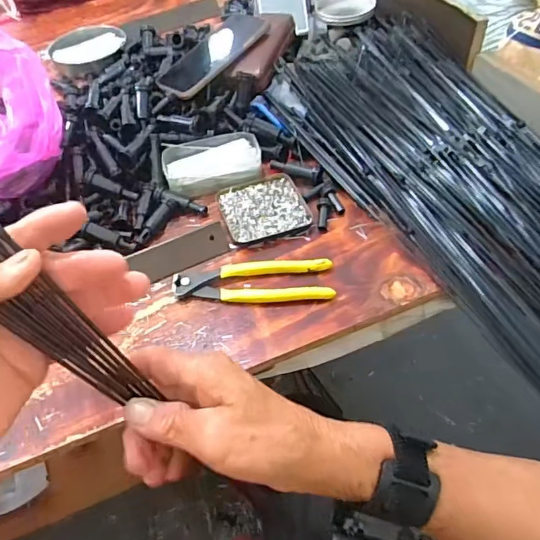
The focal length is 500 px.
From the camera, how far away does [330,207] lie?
23.17 inches

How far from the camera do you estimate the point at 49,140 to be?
0.559 metres

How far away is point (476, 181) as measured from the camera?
0.555 m

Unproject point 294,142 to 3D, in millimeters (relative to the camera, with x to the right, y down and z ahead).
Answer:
(30, -161, 638)

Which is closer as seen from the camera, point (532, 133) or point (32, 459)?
point (32, 459)

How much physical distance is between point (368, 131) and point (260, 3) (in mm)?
295

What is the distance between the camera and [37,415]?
450 millimetres

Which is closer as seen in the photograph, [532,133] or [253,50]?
[532,133]

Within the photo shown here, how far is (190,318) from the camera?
50.8 centimetres

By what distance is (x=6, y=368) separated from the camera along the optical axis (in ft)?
0.842

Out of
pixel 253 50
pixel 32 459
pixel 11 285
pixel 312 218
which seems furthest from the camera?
pixel 253 50

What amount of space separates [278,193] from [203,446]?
1.294 feet

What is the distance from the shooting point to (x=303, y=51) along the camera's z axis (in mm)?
735

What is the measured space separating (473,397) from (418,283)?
0.756 meters

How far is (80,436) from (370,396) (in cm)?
85.8

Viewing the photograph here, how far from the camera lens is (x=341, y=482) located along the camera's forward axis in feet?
0.911

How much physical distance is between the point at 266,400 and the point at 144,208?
381mm

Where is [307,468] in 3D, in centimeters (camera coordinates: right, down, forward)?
(2.0, 10.9, 27.2)

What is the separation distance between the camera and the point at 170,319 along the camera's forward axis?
20.10 inches

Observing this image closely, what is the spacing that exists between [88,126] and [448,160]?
443mm

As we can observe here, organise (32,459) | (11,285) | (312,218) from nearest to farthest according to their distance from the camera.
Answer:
(11,285) < (32,459) < (312,218)

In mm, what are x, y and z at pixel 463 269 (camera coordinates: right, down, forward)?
(199, 0, 520)

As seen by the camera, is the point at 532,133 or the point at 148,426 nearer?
the point at 148,426
